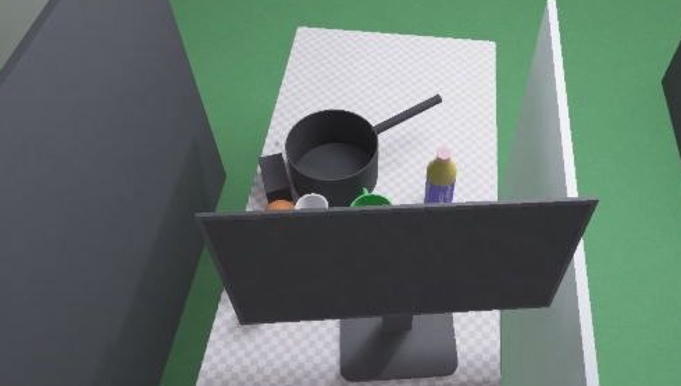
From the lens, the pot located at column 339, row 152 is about 1.49 metres away.
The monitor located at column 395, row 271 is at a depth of 1.00 metres.
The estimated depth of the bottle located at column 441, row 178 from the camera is 1.27 metres.
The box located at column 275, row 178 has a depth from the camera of 1.39 metres.
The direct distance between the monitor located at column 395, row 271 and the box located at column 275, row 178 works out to 0.48 metres.
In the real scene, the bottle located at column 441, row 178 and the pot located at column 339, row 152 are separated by 0.31 metres, point to point.
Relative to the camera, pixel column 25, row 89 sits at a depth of 1.22 metres.
